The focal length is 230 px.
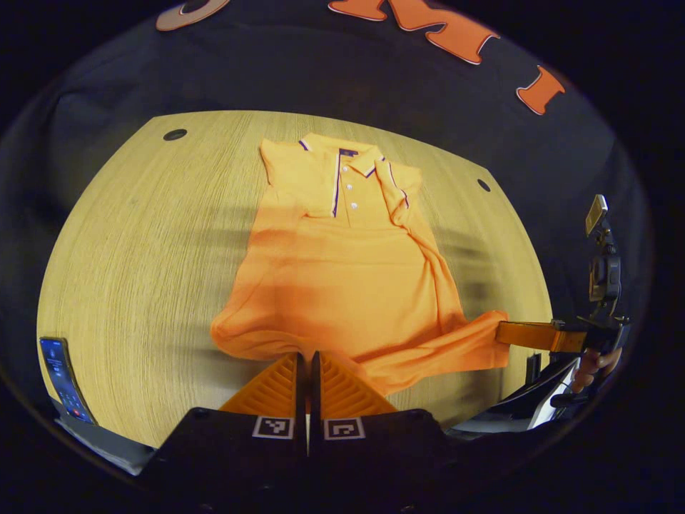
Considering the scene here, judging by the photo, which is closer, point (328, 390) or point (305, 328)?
point (328, 390)

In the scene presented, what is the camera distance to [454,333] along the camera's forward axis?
0.241m

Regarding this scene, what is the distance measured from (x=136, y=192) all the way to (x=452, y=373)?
23.86 inches

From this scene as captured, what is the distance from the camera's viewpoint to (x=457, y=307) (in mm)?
304

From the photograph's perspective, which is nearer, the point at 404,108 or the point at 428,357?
the point at 428,357

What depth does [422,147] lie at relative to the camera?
0.572 metres

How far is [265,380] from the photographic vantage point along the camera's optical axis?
0.099m

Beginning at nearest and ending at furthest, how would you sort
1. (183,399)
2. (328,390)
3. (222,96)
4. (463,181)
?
(328,390)
(183,399)
(222,96)
(463,181)

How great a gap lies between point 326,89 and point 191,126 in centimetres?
34.6

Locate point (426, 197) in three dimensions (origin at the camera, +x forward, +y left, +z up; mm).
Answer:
(431, -175, 136)

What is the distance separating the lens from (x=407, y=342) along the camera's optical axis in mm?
262

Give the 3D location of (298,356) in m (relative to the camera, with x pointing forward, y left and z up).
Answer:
(0.132, 0.026, -0.073)

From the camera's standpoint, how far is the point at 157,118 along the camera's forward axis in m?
0.368

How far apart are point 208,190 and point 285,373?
12.81 inches

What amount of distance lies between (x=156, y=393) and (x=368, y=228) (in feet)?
1.263

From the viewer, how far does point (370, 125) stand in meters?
0.542

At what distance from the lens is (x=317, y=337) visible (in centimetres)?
23.9

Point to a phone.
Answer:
(63,378)

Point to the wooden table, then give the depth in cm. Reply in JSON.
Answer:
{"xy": [152, 243], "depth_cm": 23.1}
